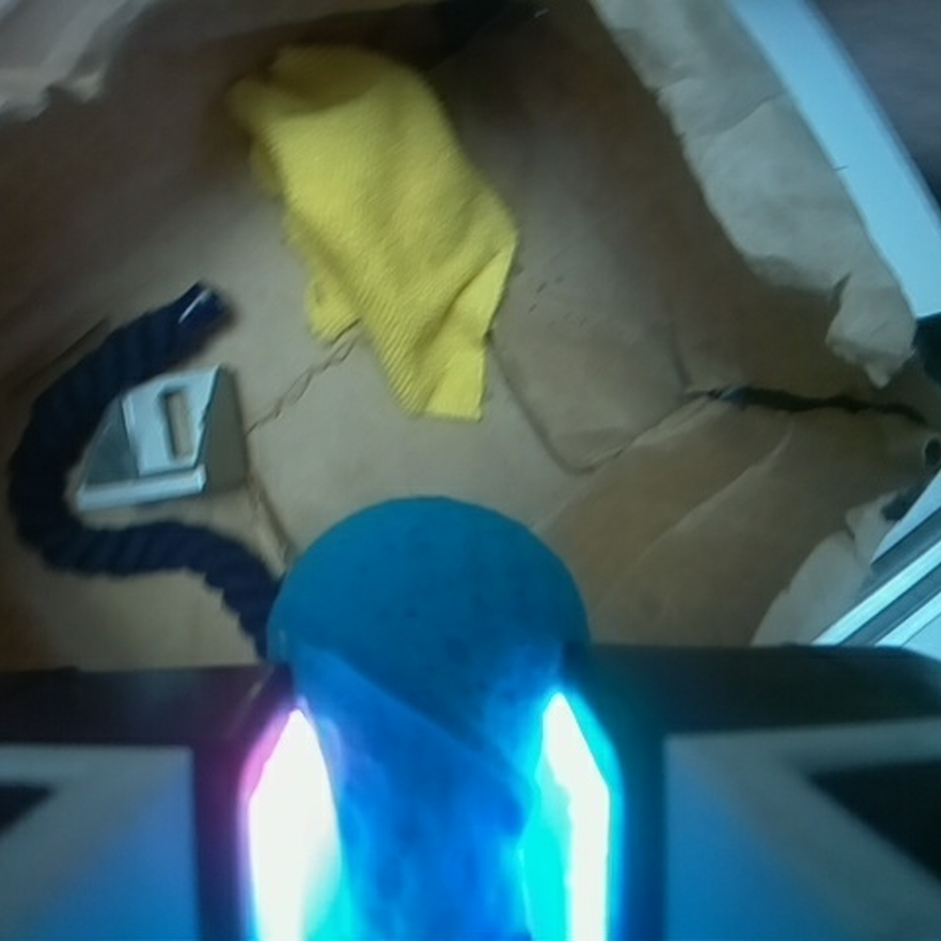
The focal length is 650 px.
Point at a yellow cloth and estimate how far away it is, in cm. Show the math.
Pixel: (383, 226)
Edge pixels: (329, 48), (466, 419)
Size in the image = √((466 − 329)² + (419 − 48)²) = 395 px
Physical size ≈ 13.3 cm
Depth = focal length × physical size ÷ size in the image = 650 × 13.3 ÷ 395 = 21.9 cm
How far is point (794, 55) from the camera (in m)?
0.24
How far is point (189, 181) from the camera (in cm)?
22.5
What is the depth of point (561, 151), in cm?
23.0
